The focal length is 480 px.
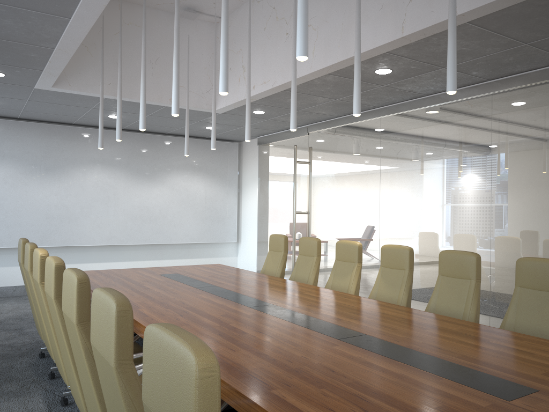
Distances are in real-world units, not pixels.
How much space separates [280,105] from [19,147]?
5.30 m

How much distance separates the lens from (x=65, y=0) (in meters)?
4.00

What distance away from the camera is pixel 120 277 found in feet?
19.7

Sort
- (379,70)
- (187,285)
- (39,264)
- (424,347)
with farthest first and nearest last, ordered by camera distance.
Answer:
(379,70)
(187,285)
(39,264)
(424,347)

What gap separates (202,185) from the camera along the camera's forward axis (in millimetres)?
11360

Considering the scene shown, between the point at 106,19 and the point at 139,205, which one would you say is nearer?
the point at 106,19

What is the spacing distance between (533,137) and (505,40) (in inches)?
59.8

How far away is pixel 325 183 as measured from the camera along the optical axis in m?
9.10

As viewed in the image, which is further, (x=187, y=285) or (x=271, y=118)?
(x=271, y=118)

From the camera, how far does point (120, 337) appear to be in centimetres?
185

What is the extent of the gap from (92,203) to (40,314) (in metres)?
5.79

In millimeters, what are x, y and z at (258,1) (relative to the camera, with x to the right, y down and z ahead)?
(-235, -3031, 7065)

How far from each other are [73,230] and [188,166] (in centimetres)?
291

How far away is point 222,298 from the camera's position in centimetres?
466

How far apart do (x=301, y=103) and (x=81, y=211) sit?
17.3 ft

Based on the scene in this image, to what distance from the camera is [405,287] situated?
5.03 metres

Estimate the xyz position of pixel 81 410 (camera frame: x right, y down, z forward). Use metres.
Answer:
(-1.36, 1.44, 3.35)

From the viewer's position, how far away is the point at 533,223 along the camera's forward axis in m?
5.73

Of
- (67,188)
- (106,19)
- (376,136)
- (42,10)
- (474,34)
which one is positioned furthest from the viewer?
(67,188)

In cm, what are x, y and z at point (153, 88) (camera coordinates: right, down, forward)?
(-195, -189, 767)

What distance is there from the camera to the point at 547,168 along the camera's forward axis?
18.4ft

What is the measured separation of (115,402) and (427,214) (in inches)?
232

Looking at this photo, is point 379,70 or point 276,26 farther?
point 276,26
